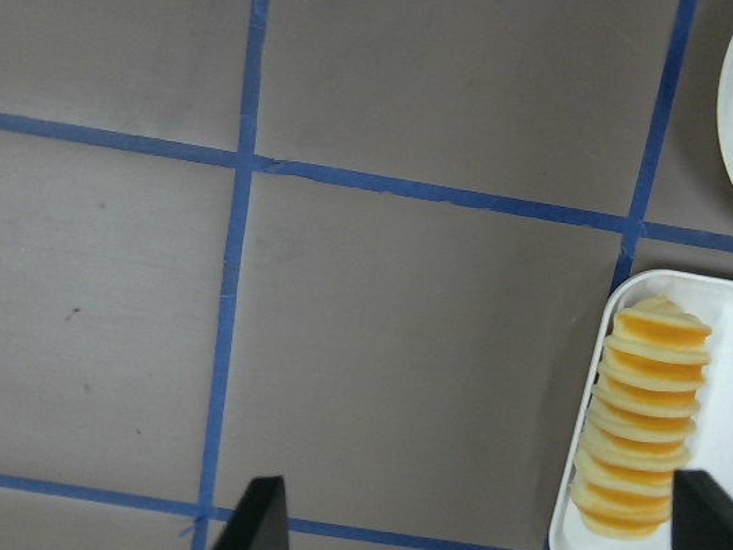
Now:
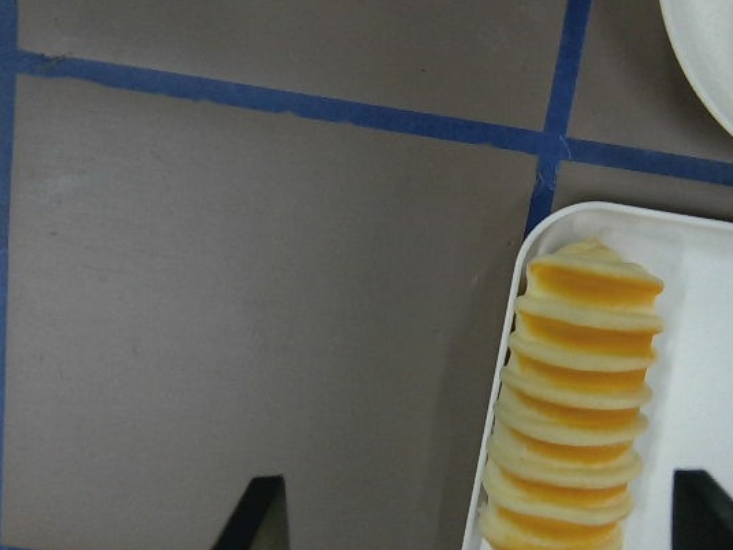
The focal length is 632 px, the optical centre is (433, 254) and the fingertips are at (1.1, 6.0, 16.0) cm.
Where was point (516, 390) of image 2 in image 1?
[605, 402]
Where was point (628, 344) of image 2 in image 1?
[686, 372]
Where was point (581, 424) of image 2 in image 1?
[651, 427]
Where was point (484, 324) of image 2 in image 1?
[578, 354]
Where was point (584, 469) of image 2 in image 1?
[652, 458]
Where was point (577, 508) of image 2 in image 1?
[645, 484]
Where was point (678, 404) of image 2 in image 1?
[716, 413]
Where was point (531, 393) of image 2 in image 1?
[617, 405]
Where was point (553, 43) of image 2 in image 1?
[638, 155]
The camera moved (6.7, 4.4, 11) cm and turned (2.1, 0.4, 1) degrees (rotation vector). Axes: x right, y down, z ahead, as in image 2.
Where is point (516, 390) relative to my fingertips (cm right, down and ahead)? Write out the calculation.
In image 1: (605, 402)
Lens distortion: small
With the camera's turn undone = (605, 402) rotated by (-2.1, -0.4, -1) degrees = (605, 423)
Parallax in x = 605 - 516 = 89 px
Pixels from centre = 605 - 433 = 172 px
Depth = (focal length * move right - pixels from centre * move ahead) / parallax = (632 * 6.7 - 172 * 11) / 89 = (4234.4 - 1892) / 89 = 2342.4 / 89 = 26.3 cm
Right of the camera = (x - centre x) * depth / focal length = (516 - 433) * 26.3 / 632 = 3.5 cm
Down from the camera = (y - centre y) * depth / focal length = (390 - 254) * 26.3 / 632 = 5.7 cm
From the fingertips = (right, down, depth) - fingertips = (3.5, 5.7, 26.3) - (1.1, 6.0, 16.0) = (2.4, -0.3, 10.3) cm
Between the fingers? no
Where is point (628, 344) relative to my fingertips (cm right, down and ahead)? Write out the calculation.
In image 1: (686, 372)
Lens distortion: small
With the camera's turn undone = (686, 372) rotated by (-2.1, -0.4, -1) degrees = (685, 391)
Parallax in x = 685 - 628 = 57 px
Pixels from centre = 685 - 433 = 252 px
Depth = (focal length * move right - pixels from centre * move ahead) / parallax = (632 * 6.7 - 252 * 11) / 57 = (4234.4 - 2772) / 57 = 1462.4 / 57 = 25.7 cm
Right of the camera = (x - centre x) * depth / focal length = (628 - 433) * 25.7 / 632 = 7.9 cm
Down from the camera = (y - centre y) * depth / focal length = (344 - 254) * 25.7 / 632 = 3.7 cm
From the fingertips = (right, down, depth) - fingertips = (7.9, 3.7, 25.7) - (1.1, 6.0, 16.0) = (6.8, -2.3, 9.7) cm
Between the fingers? no
